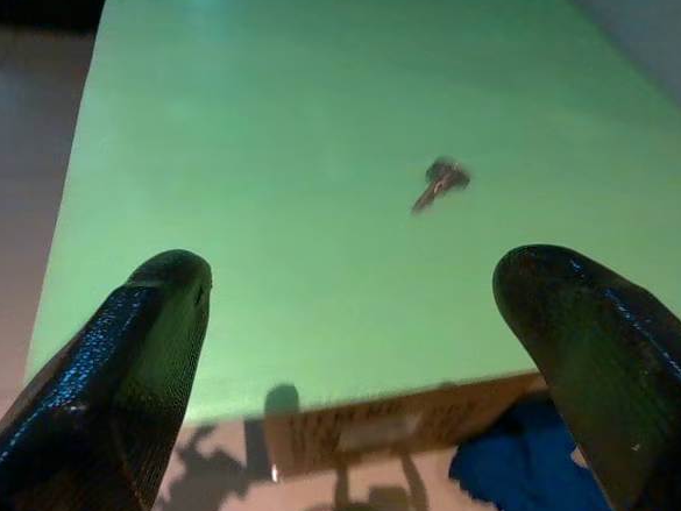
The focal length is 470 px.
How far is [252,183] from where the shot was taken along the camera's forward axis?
28.2 cm

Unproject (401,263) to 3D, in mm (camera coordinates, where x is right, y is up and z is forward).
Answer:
(32, -4, 254)

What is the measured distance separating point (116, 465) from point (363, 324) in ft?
0.567

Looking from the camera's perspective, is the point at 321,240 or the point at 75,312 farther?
the point at 321,240

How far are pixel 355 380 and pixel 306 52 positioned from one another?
0.280 meters

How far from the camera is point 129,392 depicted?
0.206ft

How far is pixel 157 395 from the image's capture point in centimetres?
7.1

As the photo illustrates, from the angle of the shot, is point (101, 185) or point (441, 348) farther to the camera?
point (101, 185)

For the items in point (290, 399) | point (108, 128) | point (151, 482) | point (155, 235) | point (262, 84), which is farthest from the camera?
point (262, 84)

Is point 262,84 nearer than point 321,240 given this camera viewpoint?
No

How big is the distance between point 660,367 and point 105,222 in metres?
0.259

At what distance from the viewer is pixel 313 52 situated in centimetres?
38.1

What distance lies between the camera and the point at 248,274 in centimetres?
24.2

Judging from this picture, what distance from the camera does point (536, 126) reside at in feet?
1.127

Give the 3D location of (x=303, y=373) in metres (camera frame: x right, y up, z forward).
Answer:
(-0.017, -0.053, 0.212)

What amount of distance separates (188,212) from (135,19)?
0.232 meters

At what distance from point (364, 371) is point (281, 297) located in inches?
2.18

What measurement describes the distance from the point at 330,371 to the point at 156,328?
0.150m

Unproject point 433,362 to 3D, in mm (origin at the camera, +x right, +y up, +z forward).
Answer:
(43, -50, 220)

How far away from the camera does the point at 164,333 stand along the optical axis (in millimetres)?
74

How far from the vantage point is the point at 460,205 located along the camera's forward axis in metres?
0.284

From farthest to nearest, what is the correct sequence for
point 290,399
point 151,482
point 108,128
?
point 108,128 > point 290,399 > point 151,482

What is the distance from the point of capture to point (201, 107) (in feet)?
1.060
